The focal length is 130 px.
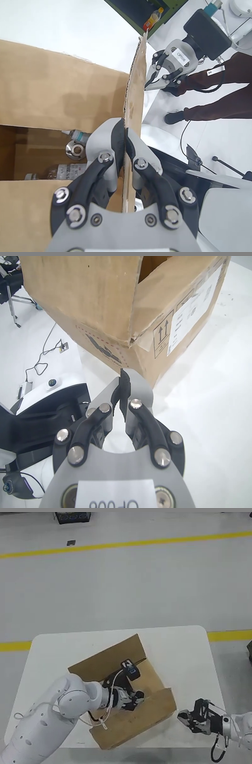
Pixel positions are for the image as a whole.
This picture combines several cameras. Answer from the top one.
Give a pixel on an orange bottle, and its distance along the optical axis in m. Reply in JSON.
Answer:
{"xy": [154, 18], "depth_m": 0.922}

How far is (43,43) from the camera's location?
31.3 centimetres

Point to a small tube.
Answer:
(78, 134)

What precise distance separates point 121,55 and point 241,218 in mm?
536

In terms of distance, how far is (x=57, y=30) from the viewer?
1.072ft

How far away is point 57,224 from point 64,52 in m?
0.389

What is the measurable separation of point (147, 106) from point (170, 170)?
0.508 metres

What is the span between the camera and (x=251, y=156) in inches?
71.43

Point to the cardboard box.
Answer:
(38,75)

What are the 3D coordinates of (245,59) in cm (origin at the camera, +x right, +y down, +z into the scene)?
(60.6, -33.5, 61.6)

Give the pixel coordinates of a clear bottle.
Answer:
(65, 170)

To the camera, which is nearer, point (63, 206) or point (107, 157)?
point (63, 206)

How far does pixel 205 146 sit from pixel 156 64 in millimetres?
1489

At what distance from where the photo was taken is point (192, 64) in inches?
10.19

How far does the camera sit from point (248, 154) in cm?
178.3

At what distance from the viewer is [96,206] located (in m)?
0.062

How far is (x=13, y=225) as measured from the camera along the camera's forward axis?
0.153 m

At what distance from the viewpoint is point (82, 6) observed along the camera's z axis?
35.4 cm

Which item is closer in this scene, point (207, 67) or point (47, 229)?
point (47, 229)

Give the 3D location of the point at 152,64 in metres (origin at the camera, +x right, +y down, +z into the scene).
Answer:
(0.056, -0.129, 0.271)
